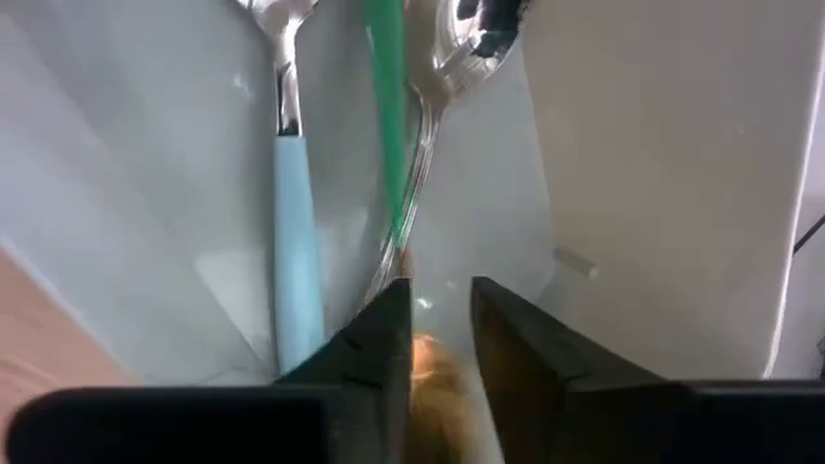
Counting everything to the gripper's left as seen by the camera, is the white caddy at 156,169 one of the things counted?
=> Yes
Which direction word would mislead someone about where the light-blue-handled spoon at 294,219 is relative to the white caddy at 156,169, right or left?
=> Left
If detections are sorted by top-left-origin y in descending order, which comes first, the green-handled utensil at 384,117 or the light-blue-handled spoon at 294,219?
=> The light-blue-handled spoon
